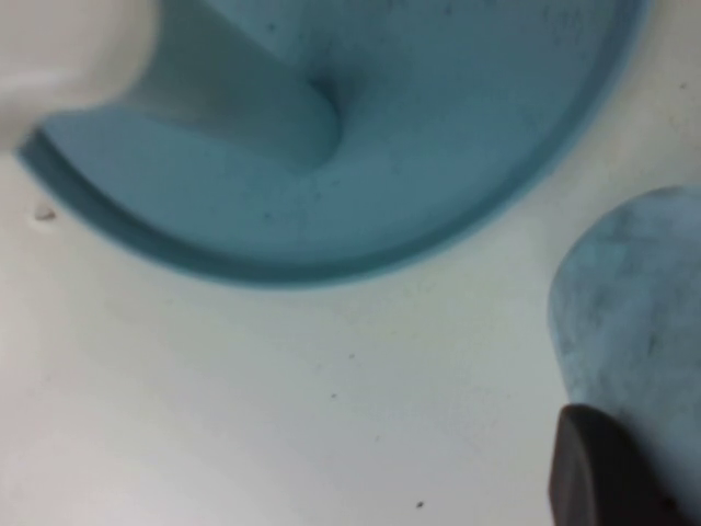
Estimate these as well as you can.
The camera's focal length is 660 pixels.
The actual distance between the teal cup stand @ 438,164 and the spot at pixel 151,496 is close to 139 mm.
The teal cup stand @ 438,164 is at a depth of 192 mm.
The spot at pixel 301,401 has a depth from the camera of 207 mm.
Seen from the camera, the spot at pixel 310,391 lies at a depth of 207 mm.
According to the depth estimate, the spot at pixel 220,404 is 210 mm from the camera.
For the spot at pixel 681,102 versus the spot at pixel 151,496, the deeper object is the spot at pixel 151,496.
